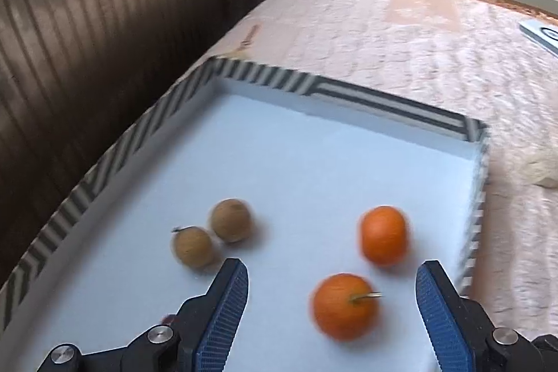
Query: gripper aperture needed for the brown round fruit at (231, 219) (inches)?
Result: around 0.9in
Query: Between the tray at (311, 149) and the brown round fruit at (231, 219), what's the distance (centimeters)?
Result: around 8.4cm
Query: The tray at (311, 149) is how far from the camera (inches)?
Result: around 9.6in
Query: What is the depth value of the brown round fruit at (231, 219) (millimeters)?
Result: around 185mm
